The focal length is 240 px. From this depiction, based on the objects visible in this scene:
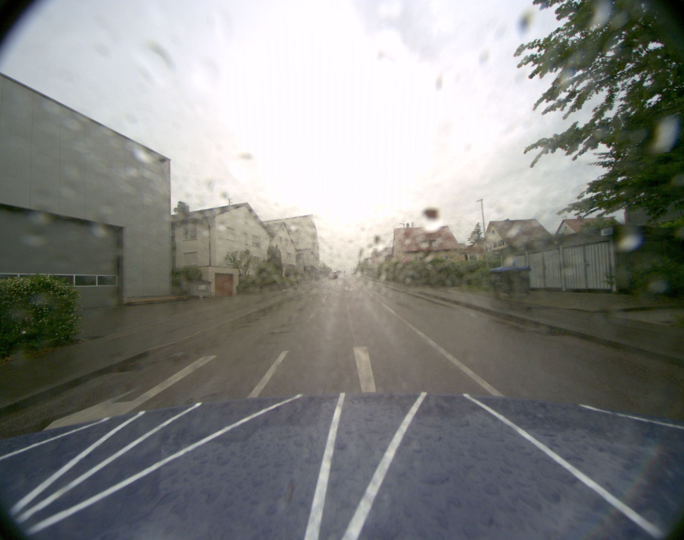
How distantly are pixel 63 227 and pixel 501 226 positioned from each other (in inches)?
2254

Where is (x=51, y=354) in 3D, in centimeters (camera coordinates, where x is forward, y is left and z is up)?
(526, 639, -179)

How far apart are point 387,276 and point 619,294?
25.1 m

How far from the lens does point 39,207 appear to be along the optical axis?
11806 mm

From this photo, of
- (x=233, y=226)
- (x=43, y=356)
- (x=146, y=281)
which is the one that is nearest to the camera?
(x=43, y=356)

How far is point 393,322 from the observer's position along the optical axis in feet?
25.3

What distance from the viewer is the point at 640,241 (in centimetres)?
798

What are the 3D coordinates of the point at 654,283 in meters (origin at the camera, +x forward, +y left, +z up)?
(6.97, -9.04, -0.33)

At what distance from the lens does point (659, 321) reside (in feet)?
19.4

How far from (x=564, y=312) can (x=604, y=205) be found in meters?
3.29

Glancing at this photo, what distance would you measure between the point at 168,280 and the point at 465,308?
19695 millimetres

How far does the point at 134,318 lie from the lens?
32.8 feet

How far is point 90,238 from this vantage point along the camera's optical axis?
13980 mm

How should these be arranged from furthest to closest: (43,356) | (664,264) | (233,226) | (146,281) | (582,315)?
(233,226) → (146,281) → (664,264) → (582,315) → (43,356)

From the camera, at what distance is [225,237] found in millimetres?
25883

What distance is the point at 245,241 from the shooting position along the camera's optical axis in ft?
97.0

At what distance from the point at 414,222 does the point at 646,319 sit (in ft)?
148

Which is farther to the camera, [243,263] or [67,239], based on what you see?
[243,263]

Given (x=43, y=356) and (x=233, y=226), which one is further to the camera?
(x=233, y=226)

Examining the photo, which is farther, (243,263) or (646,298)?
(243,263)

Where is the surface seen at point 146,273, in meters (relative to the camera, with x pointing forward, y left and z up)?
(16.38, 13.45, -0.04)

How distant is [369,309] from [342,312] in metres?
1.18

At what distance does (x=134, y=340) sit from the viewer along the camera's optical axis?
6513 millimetres
